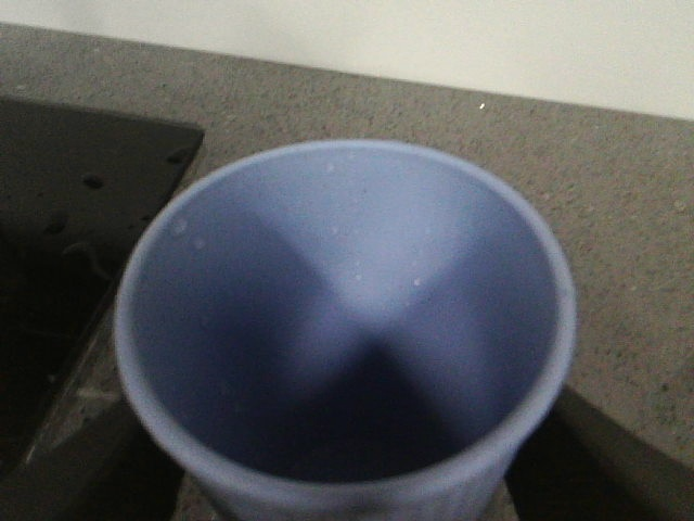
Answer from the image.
What is the depth value of the surface at (x=554, y=217)? Answer: approx. 0.301 metres
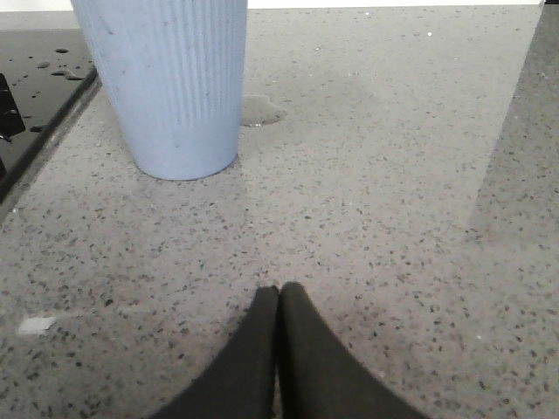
What is the depth value of the surface at (x=264, y=254)? Answer: approx. 0.178 metres
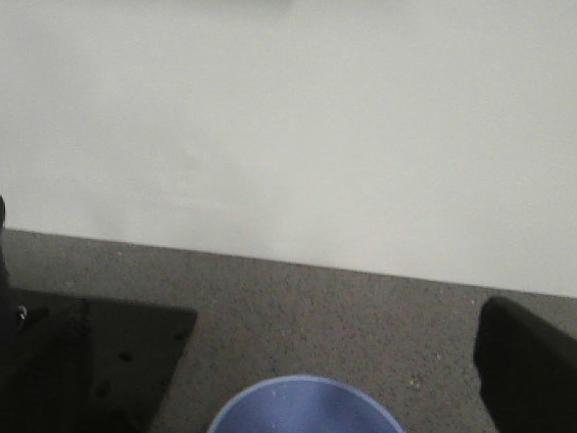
What is the depth value of the surface at (x=394, y=392)? Answer: approx. 0.380 metres
